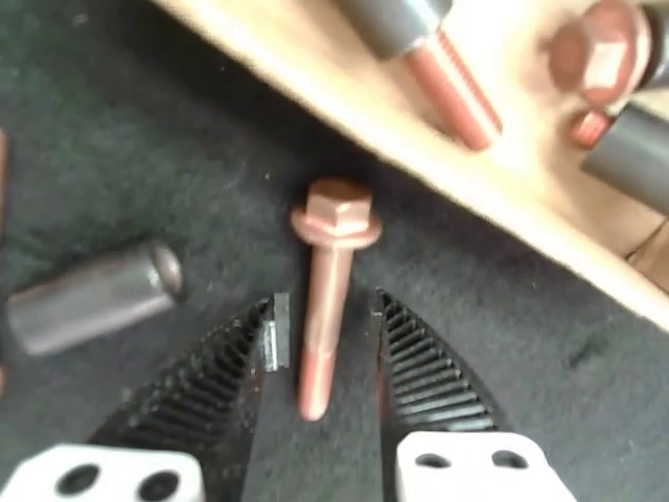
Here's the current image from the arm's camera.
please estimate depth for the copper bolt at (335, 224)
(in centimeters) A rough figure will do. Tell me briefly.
Somewhere near 11 cm.
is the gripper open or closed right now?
it's open
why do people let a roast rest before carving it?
resting helps the meat hold onto its juices when it's cut.
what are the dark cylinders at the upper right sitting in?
they're in a tan box that looks like cardboard.
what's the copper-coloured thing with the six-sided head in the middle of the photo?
it's a bolt with a flanged hex head.
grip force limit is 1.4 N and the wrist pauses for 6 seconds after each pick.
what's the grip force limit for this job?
1.4 N
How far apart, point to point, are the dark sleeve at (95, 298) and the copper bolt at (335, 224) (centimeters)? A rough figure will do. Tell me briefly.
Around 6 cm, point to point.
